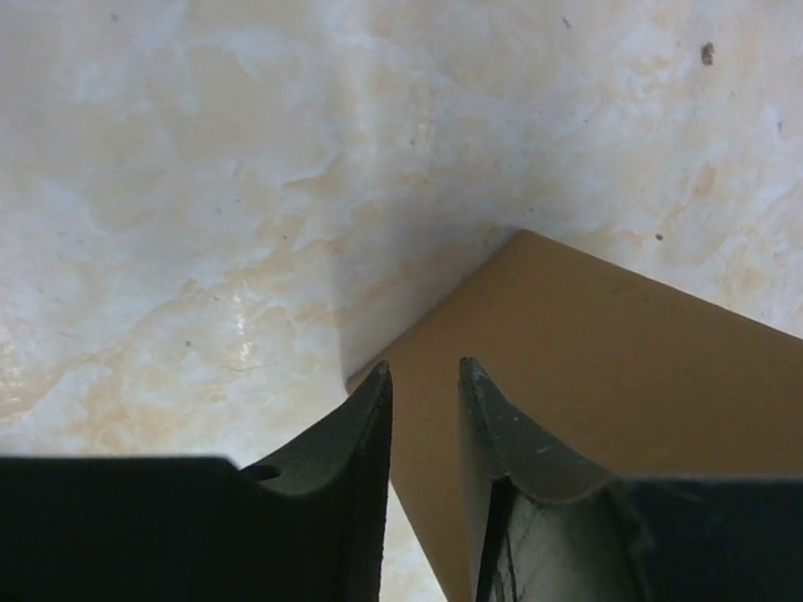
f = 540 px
The sideways correction needed to align the end effector with the box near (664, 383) is 0.069 meters to the right.
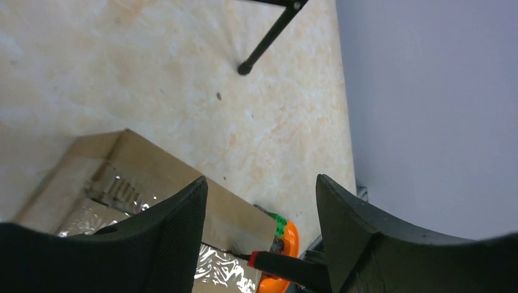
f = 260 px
The sideways correction needed to align the end effector with the taped box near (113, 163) is 0.090 meters to the left.
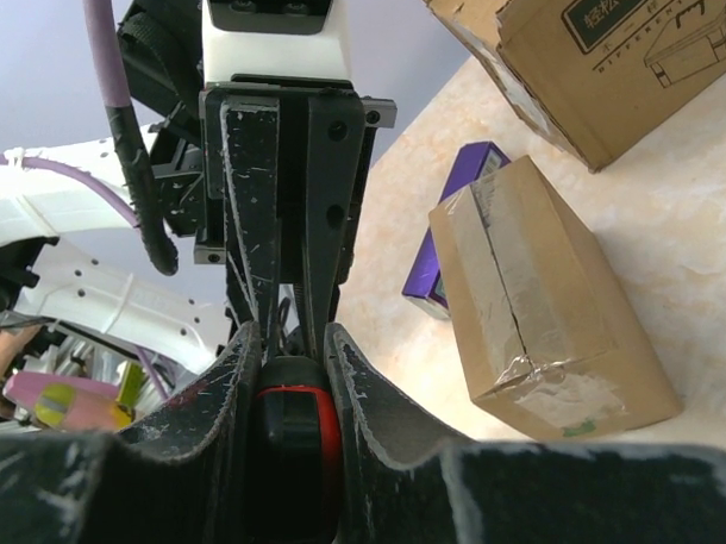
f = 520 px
The sideways correction needed to align the end effector with the purple carton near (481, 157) is 0.182 meters to the right.
